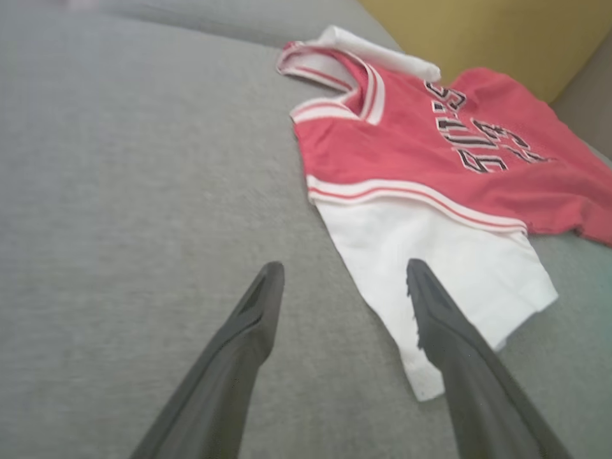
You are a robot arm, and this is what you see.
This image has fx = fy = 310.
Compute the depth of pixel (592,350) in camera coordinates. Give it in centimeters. 17.2 cm
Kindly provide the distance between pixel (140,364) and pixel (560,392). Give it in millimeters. 206 mm
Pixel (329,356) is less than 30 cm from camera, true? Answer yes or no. yes
